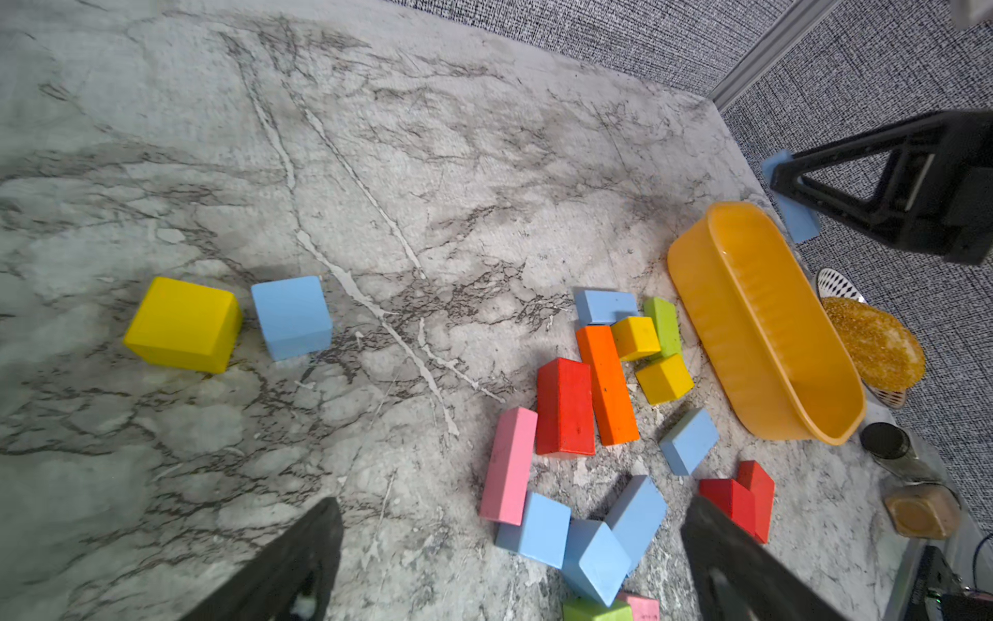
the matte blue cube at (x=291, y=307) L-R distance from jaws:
Left: 106 mm
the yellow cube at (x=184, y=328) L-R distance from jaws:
Left: 138 mm
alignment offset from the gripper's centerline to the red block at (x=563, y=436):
Right: 35 mm, down: 73 mm
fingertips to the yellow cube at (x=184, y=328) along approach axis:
68 mm
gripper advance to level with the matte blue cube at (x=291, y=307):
91 mm
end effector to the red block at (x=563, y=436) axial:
99 mm
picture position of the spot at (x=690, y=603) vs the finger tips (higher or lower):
Lower
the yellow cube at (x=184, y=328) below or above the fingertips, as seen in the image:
Above
